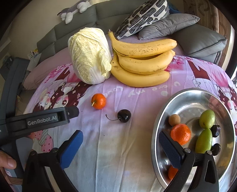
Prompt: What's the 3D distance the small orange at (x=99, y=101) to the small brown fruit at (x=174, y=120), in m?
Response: Roughly 0.164 m.

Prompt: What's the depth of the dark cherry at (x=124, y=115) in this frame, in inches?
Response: Roughly 7.1 in.

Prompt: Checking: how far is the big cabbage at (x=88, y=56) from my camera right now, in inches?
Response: Roughly 6.7 in.

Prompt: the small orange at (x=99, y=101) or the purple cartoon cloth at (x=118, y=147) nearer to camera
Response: The purple cartoon cloth.

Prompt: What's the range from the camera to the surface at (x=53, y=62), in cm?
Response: Roughly 67.8 cm.

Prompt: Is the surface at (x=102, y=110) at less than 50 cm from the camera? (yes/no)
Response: Yes.

